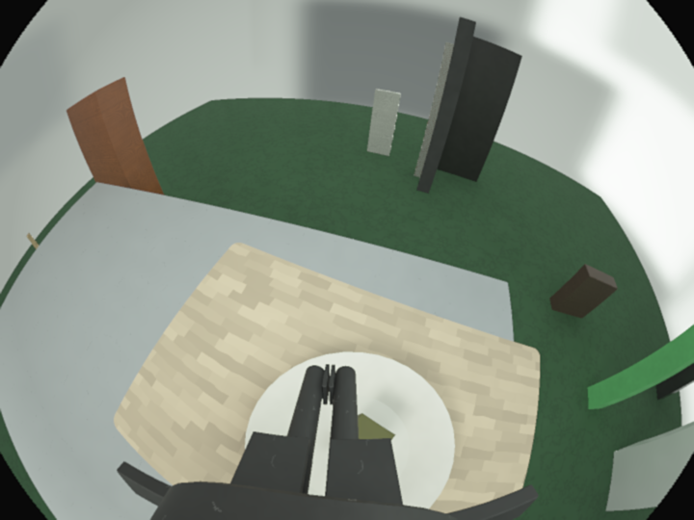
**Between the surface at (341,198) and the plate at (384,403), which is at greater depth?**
The more distant is the surface at (341,198).

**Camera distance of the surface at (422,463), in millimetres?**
The depth is 218mm.

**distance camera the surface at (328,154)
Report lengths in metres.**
It's roughly 2.429m from the lens.

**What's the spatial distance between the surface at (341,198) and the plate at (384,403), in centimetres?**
That's roughly 180.3cm.

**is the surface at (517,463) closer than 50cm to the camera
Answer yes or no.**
yes

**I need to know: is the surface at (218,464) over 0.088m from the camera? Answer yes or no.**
yes

